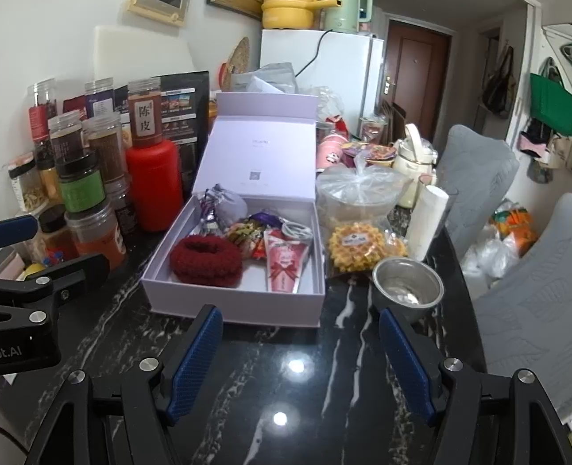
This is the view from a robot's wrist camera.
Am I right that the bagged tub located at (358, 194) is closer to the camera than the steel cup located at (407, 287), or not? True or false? False
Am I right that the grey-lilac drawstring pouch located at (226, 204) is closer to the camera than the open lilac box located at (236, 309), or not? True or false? False
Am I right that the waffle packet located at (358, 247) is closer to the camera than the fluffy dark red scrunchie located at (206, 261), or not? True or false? False
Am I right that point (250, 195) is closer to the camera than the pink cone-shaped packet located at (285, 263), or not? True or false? False
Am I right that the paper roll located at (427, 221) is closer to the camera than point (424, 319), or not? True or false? False
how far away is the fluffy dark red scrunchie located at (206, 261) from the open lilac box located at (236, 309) 7.5 centimeters
